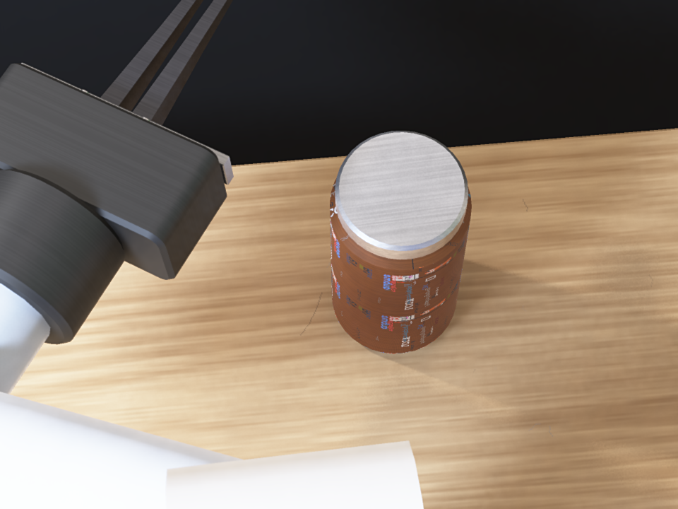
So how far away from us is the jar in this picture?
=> It's about 84.2 centimeters away.
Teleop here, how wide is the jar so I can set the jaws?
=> It's about 7.2 centimeters across.
